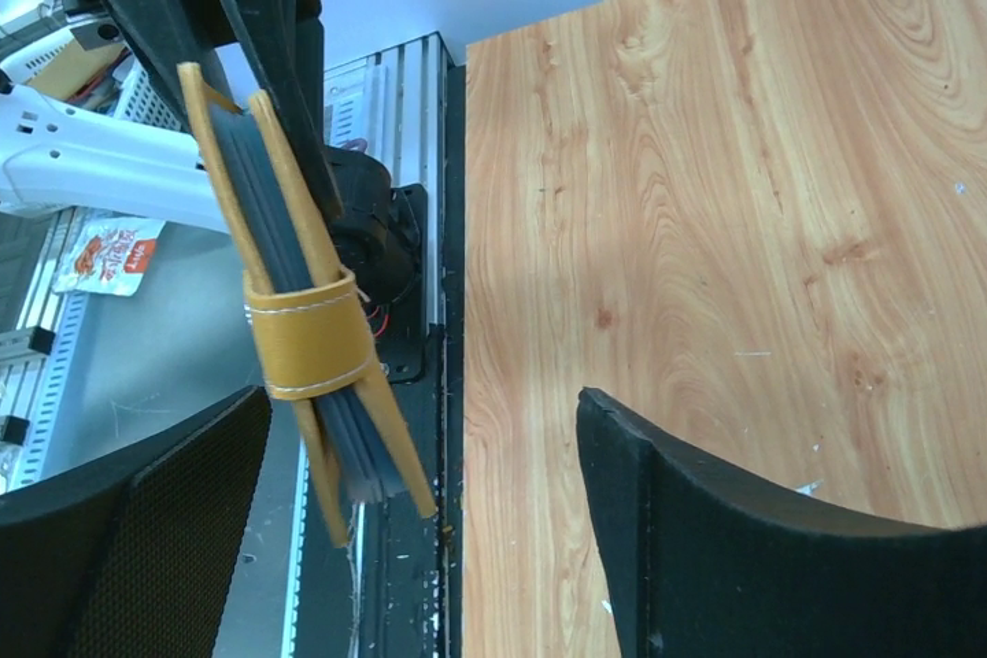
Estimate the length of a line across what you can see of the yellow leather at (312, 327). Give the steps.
True size ≈ 2.2 cm
Edges: (257, 341), (363, 316)
Size in pixels = √((363 - 257)² + (341 - 316)²) = 109 px
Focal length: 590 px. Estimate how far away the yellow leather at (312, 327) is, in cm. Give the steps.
Depth = focal length · true size / size in pixels = 590 · 2.2 / 109 = 11.9 cm
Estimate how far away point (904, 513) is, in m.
0.334
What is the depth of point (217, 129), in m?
0.111
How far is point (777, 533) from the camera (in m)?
0.061
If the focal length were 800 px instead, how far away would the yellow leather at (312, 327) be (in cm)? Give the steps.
Depth = focal length · true size / size in pixels = 800 · 2.2 / 109 = 16.1 cm
